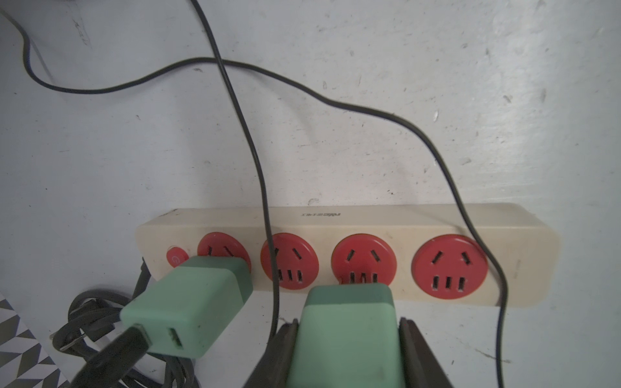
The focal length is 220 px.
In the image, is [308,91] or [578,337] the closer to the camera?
[308,91]

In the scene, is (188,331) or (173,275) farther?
(173,275)

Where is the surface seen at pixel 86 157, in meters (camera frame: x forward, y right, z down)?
(0.173, -0.190, -0.035)

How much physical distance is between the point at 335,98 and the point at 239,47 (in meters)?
0.06

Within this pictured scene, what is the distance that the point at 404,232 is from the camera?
110mm

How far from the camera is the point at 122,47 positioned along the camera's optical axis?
0.14 metres

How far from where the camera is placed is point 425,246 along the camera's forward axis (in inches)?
4.32

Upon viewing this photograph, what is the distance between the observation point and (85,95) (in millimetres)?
154

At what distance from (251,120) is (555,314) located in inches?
9.17

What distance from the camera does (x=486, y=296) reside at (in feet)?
0.38

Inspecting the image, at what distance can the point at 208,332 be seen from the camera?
9.9cm

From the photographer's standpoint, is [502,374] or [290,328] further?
[502,374]

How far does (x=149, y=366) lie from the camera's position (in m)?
0.06

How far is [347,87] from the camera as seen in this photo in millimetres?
120

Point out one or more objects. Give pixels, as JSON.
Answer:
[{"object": "switch", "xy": [175, 258]}]

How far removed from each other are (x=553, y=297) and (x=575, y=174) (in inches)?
3.08

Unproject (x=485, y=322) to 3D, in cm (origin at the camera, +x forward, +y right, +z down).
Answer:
(15.8, 11.7, 8.1)

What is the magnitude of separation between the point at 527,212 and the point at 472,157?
0.124 ft
